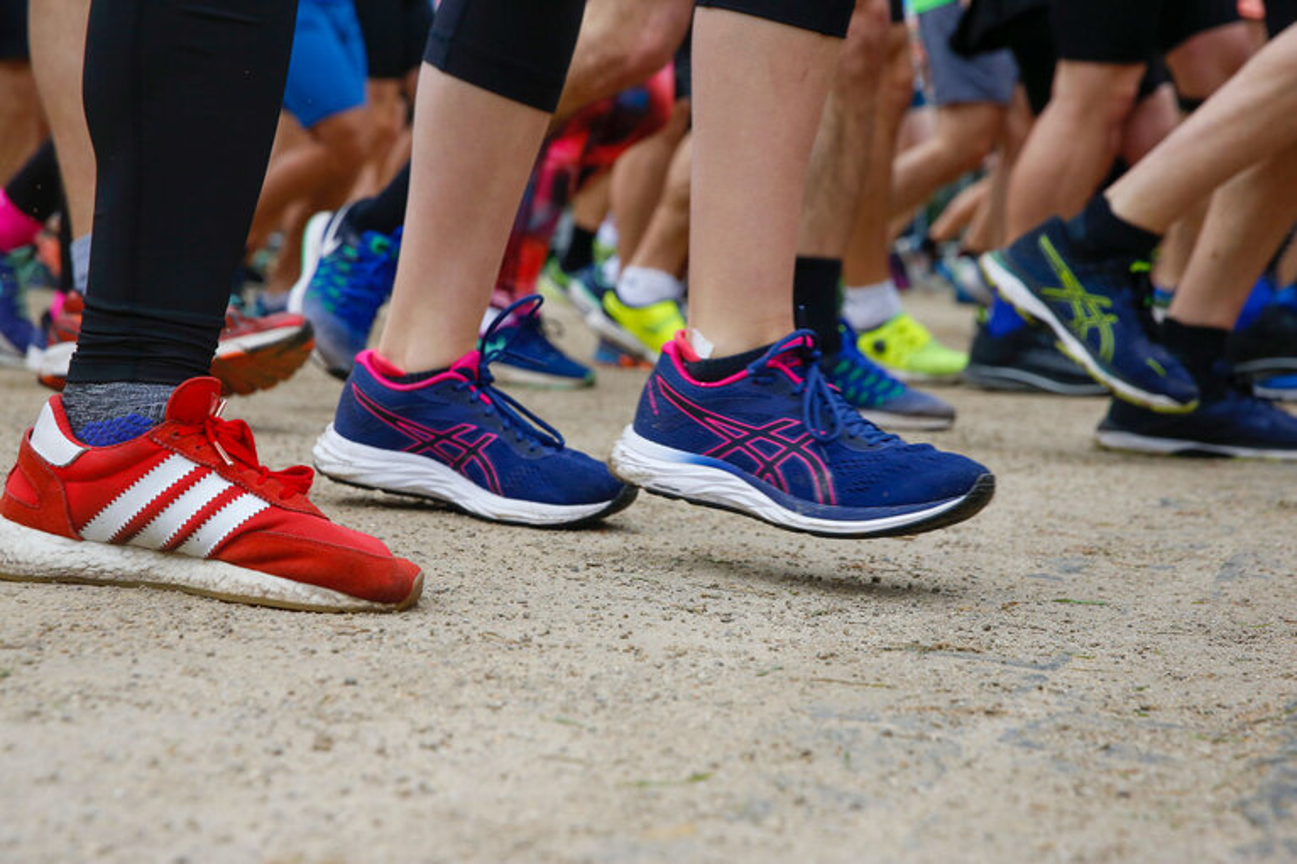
> How far is the red sneaker at pixel (232,362) from the navy blue running shoe at pixel (788,452)? Answer in meters. Just the number.
0.63
> Need to know how long the navy blue running shoe at pixel (788,452) is before moving on. Answer in meters. Just the number.
0.25
> gripper aperture needed for the light blue running shoe at pixel (342,286)? Answer in meters. Just the number.
0.10
